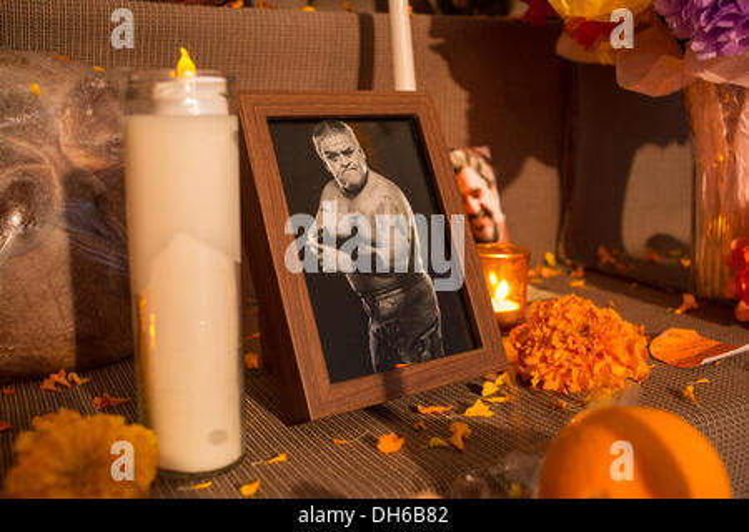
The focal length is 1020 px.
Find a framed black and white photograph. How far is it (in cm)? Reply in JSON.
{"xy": [360, 250], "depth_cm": 62.7}
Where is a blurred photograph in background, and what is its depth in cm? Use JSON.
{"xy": [480, 193], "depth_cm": 87.7}
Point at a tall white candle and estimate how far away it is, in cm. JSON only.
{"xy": [185, 271], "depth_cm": 51.9}
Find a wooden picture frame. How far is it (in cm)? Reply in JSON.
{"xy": [293, 288], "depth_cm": 58.9}
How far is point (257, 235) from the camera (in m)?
0.60
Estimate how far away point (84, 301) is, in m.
0.66
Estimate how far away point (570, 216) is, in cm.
102.1
